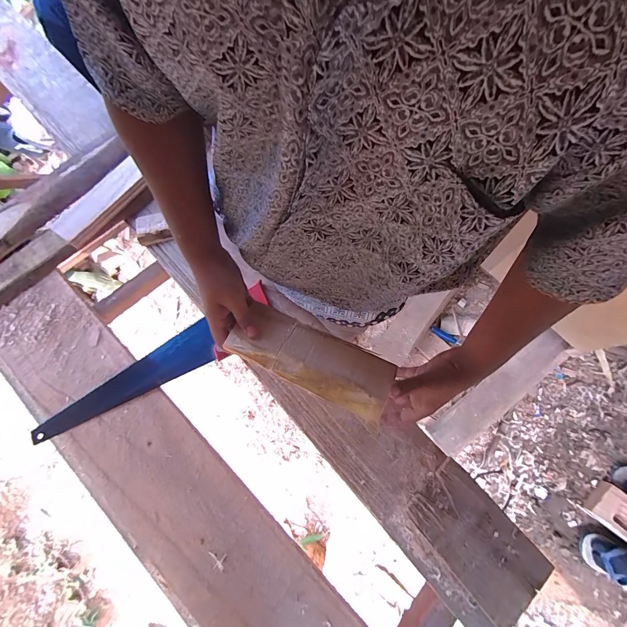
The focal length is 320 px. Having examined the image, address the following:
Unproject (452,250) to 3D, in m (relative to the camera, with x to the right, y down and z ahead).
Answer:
(0.103, -0.047, 0.240)

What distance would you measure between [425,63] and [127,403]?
0.637 meters

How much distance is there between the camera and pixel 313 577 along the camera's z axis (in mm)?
500

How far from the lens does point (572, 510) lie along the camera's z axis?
3.823 feet

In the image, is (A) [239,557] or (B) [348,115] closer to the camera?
(B) [348,115]

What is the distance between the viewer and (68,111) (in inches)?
31.11

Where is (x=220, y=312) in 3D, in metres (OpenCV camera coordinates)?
(-0.130, -0.001, 0.448)

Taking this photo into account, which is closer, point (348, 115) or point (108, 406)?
point (348, 115)

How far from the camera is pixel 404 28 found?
156 mm

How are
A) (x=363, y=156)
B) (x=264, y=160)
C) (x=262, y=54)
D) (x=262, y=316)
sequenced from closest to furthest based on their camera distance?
(x=262, y=54), (x=363, y=156), (x=264, y=160), (x=262, y=316)

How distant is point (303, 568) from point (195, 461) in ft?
0.790

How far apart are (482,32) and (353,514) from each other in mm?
1445

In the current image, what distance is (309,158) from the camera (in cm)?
20.8

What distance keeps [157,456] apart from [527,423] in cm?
126.6

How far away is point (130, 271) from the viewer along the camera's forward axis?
65.95 inches

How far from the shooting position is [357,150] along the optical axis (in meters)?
0.224

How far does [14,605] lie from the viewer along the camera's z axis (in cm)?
178.6

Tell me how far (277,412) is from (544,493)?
1.012 meters

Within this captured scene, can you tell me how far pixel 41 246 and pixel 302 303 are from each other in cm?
54.5

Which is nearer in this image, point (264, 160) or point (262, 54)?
point (262, 54)

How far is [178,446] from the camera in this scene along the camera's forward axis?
0.557 metres

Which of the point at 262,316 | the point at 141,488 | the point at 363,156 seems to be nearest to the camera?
the point at 363,156

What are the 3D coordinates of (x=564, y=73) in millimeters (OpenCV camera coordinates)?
(114, -109, 147)
